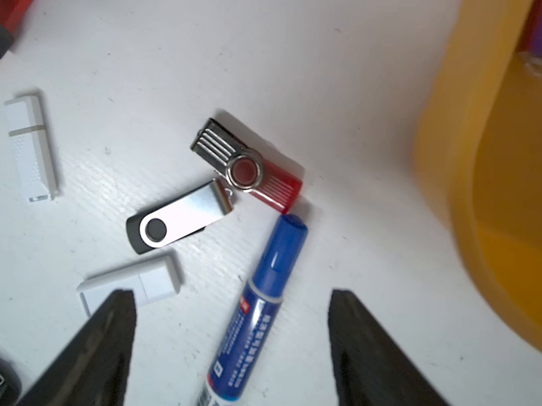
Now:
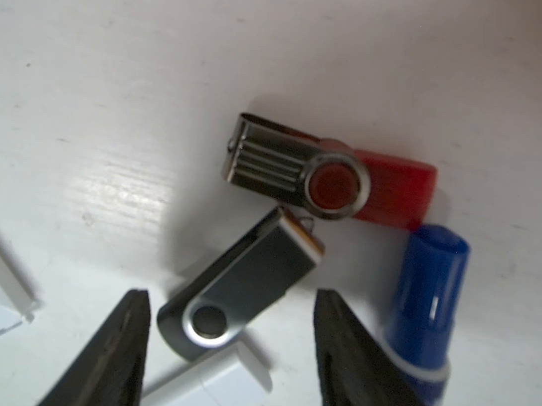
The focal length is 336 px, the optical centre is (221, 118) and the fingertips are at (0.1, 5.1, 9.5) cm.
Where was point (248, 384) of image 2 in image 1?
[165, 283]
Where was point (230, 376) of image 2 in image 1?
[156, 275]
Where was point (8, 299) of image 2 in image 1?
[46, 180]
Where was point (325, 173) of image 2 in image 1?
[242, 163]
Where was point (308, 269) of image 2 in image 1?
[220, 216]
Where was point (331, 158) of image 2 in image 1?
[247, 155]
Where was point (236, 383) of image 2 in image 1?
[158, 281]
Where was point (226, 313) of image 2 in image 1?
[168, 228]
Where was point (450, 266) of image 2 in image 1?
[295, 236]
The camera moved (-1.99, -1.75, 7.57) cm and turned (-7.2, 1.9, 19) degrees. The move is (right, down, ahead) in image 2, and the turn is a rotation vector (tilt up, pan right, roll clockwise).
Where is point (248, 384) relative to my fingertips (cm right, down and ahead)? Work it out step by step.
Match in image 1: (165, 283)
Lens distortion: small
Without the rotation = (165, 283) rotated by (7.2, -1.9, -19) degrees = (204, 245)
Disparity in y = 245 - 384 = -139 px
Pixels from centre = 245 - 118 = 127 px
Depth = (focal length * move down - pixels from centre * move ahead) / disparity = (336 * (-1.75) - 127 * 7.57) / (-139) = (-588 - 961.39) / (-139) = -1549.39 / (-139) = 11.1 cm
Right of the camera ~ 0.9 cm
Down from the camera ~ 8.2 cm
From the fingertips = (right, down, depth) - fingertips = (0.9, 8.2, 11.1) - (0.1, 5.1, 9.5) = (0.8, 3.1, 1.6) cm
Is that point where the fingertips would close? no
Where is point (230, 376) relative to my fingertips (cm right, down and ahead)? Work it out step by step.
Match in image 1: (156, 275)
Lens distortion: small
Without the rotation = (156, 275) rotated by (7.2, -1.9, -19) degrees = (194, 241)
Disparity in y = 241 - 376 = -135 px
Pixels from centre = 241 - 118 = 123 px
Depth = (focal length * move down - pixels from centre * move ahead) / disparity = (336 * (-1.75) - 123 * 7.57) / (-135) = (-588 - 931.11) / (-135) = -1519.11 / (-135) = 11.3 cm
Right of the camera ~ 0.3 cm
Down from the camera ~ 8.1 cm
From the fingertips = (right, down, depth) - fingertips = (0.3, 8.1, 11.3) - (0.1, 5.1, 9.5) = (0.2, 3.0, 1.8) cm
Is that point where the fingertips would close? no
